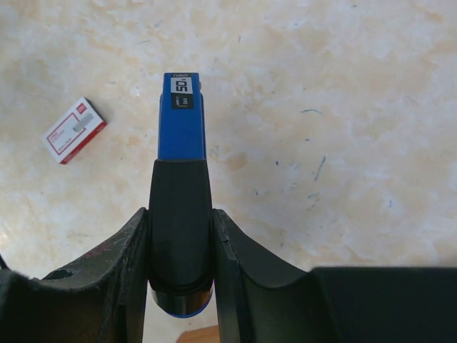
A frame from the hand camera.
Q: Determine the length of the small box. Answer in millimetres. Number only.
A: 69
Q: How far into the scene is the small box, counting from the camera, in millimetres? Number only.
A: 333
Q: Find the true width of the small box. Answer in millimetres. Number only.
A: 41
